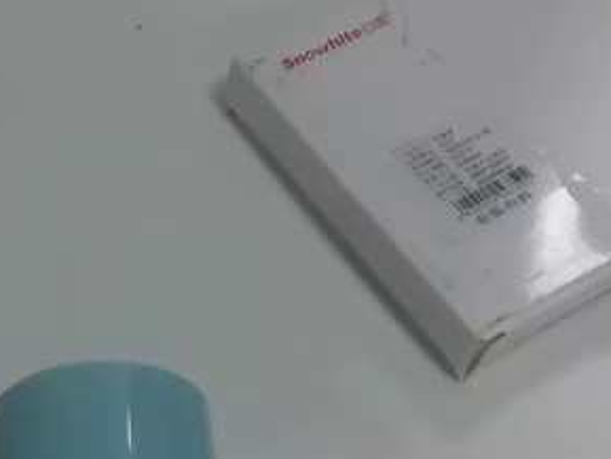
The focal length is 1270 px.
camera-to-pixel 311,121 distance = 446 mm
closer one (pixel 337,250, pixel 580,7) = Pixel 337,250
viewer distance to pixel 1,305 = 429 mm
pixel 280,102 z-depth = 450 mm
